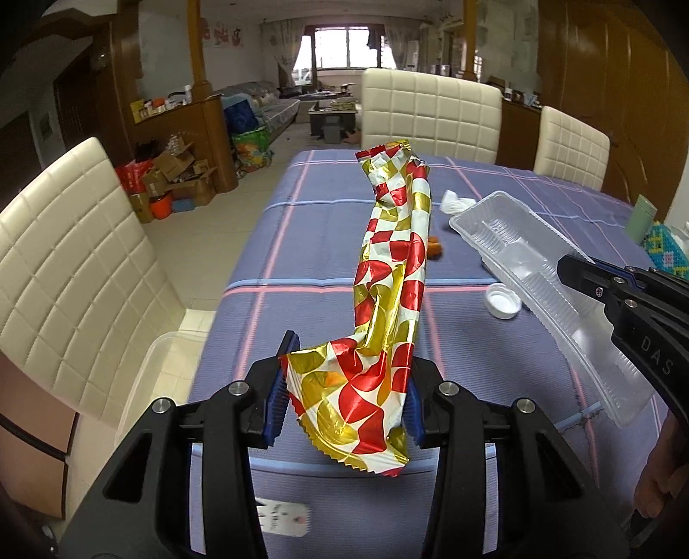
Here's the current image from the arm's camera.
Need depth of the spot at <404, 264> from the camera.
roughly 11.4 cm
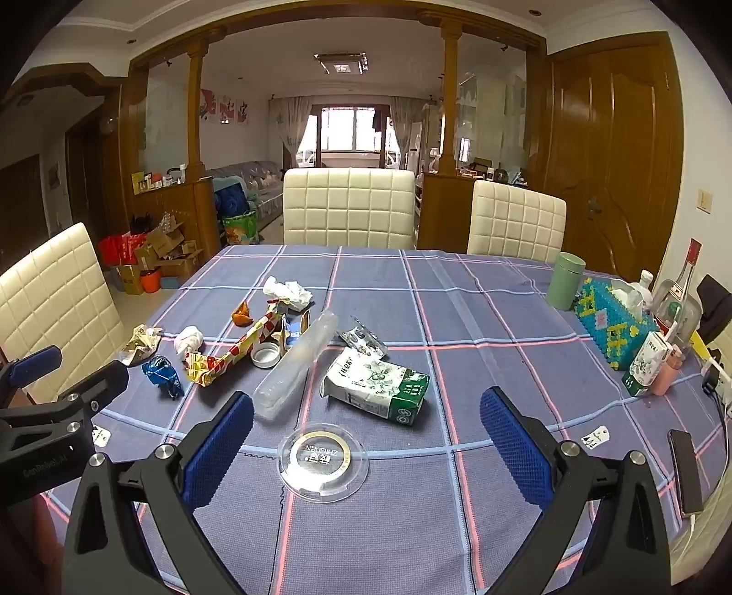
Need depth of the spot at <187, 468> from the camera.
roughly 6.1 cm
